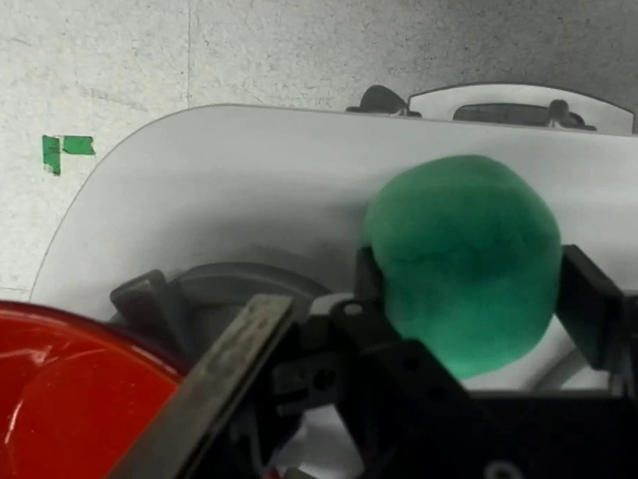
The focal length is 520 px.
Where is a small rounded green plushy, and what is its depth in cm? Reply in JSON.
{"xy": [466, 239], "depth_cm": 14.6}
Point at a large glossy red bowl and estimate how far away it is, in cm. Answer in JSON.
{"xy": [29, 395], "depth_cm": 17.5}
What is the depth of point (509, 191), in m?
0.153
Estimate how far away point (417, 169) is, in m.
0.169
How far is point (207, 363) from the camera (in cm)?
10.3
